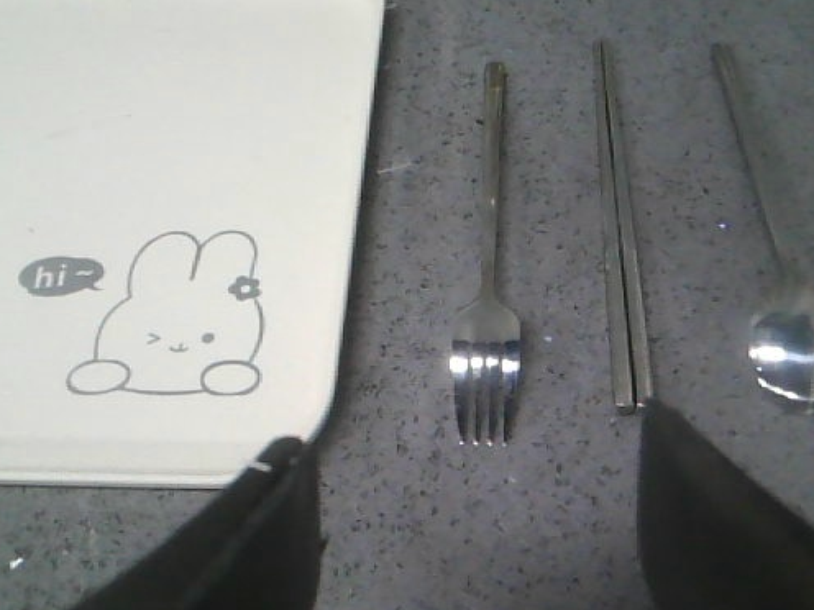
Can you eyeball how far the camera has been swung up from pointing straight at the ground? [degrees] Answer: 32°
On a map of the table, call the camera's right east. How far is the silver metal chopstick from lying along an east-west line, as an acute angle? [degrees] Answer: 85°
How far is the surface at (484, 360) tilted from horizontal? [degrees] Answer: 4°
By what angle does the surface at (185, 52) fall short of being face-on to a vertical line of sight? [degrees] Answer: 1°
